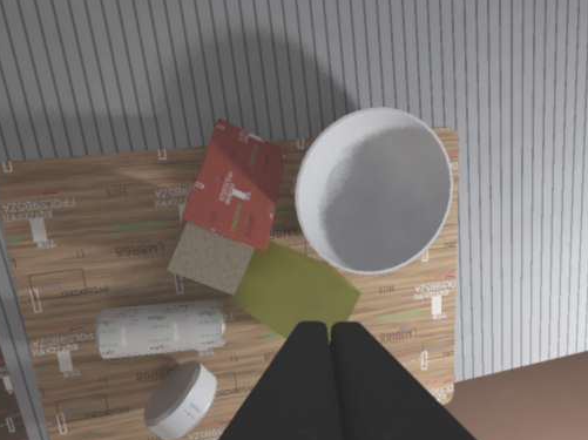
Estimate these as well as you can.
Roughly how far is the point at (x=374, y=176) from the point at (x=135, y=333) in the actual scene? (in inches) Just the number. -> 12.6
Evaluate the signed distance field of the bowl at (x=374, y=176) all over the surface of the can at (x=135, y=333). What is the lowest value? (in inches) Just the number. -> 4.8
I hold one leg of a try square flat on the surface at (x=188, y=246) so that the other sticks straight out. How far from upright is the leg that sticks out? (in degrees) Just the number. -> 0
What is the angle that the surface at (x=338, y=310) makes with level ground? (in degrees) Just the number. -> 46
